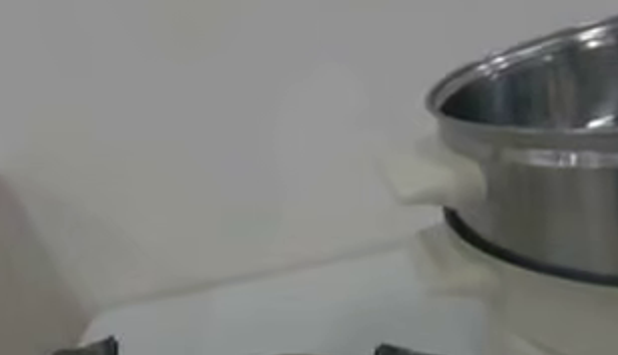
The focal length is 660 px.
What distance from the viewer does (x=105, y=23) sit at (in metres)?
0.68

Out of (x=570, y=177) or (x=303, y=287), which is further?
(x=303, y=287)

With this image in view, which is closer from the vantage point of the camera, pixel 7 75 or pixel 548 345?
pixel 548 345

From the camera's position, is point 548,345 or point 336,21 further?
point 336,21

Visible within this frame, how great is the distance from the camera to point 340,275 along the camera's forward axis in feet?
2.33

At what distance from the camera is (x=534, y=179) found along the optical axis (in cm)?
32.9

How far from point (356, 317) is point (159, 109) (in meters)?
0.30

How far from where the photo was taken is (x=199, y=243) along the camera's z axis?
74.9 centimetres

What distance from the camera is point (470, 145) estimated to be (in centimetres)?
36.4

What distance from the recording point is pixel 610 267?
1.049 ft

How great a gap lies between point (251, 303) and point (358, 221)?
0.493 ft

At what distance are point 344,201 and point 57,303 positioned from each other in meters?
0.37

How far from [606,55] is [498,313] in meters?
0.22

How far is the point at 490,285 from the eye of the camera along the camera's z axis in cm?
38.5

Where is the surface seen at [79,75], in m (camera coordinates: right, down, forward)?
(-0.250, -0.111, 0.692)

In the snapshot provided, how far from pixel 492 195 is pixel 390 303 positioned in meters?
0.30

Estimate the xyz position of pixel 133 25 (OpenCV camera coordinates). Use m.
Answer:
(-0.185, -0.160, 0.679)

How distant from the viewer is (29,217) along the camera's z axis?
735 mm

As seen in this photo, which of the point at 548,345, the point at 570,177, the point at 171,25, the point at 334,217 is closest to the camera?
the point at 570,177

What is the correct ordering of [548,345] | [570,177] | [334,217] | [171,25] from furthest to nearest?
[334,217]
[171,25]
[548,345]
[570,177]

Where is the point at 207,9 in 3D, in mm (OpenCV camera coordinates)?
(-106, -174, 678)

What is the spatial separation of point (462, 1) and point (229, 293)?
0.39 m

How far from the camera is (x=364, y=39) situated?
69.1 centimetres
